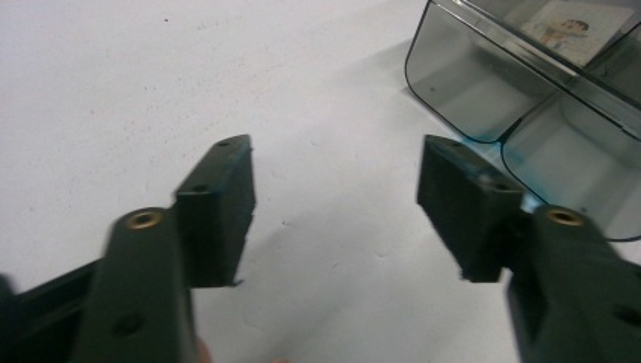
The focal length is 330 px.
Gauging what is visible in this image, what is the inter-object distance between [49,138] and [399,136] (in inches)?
5.74

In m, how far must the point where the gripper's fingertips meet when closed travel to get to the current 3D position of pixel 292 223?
0.03

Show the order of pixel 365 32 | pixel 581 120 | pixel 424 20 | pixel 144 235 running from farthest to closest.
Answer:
1. pixel 365 32
2. pixel 424 20
3. pixel 581 120
4. pixel 144 235

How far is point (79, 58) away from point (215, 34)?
0.07 metres

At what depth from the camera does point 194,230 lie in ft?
0.23

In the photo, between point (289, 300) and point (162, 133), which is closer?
point (289, 300)

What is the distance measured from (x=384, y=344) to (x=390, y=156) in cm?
7.7

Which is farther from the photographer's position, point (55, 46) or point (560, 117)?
point (55, 46)

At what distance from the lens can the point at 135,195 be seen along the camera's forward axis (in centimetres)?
11.9

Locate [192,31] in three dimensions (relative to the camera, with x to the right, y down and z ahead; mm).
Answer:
(-69, -81, 175)

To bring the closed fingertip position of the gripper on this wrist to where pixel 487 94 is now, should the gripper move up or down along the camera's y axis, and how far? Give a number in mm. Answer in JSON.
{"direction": "up", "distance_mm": 33}

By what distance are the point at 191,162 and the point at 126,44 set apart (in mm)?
83

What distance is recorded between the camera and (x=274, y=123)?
148mm

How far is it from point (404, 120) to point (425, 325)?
9.4 cm

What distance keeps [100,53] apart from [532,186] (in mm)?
212

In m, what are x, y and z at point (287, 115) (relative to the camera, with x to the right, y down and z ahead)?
(-0.015, -0.030, 0.151)

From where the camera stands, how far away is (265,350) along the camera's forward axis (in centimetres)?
9.8

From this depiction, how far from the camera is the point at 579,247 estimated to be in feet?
0.21

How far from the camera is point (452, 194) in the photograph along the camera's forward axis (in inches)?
3.36

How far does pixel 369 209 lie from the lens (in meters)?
0.13

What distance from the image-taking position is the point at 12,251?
0.338 ft

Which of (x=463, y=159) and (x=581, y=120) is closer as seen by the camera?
(x=463, y=159)

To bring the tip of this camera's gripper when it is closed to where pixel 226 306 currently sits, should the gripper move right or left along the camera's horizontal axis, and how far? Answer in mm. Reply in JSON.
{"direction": "left", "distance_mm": 34}

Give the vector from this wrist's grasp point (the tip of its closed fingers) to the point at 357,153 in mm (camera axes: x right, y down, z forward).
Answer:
(11, -8, 37)

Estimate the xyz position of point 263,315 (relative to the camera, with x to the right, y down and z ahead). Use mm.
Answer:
(-18, 42, 103)

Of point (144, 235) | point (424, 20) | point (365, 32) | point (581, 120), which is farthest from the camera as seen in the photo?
point (365, 32)

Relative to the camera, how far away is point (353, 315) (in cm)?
10.7
